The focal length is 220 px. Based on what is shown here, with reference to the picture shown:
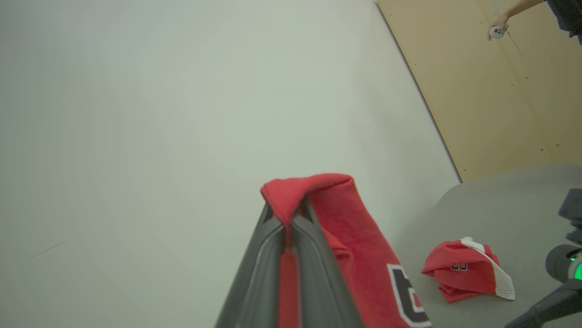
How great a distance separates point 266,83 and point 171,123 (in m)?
0.456

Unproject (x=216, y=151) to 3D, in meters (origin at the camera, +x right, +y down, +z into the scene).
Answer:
(-0.277, -0.082, 0.823)

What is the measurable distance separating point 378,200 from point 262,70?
88.9 cm

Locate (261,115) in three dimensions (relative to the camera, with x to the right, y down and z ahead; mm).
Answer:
(-129, -252, 953)

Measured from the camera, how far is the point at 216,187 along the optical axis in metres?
0.794

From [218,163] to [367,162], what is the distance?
810 mm

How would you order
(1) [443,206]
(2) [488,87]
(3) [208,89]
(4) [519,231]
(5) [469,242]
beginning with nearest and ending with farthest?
(5) [469,242], (4) [519,231], (3) [208,89], (1) [443,206], (2) [488,87]

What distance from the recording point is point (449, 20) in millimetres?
1536

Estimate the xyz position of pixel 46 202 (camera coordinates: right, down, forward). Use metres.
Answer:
(-0.645, 0.074, 0.546)

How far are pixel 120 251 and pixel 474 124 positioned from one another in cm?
222.6

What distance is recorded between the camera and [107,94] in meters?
0.687

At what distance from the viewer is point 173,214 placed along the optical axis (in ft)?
2.309

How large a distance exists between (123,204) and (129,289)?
242mm

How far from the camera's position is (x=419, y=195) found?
56.89 inches

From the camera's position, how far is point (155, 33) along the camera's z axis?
0.792 m

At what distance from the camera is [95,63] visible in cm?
68.8

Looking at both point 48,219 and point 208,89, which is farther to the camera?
point 208,89

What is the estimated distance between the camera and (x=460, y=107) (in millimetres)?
1665

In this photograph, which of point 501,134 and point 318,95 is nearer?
point 318,95

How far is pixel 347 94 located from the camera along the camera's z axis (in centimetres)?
129.3

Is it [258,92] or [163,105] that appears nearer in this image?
[163,105]

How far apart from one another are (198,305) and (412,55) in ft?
7.266

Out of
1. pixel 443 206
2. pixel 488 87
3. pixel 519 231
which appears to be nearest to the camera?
pixel 519 231
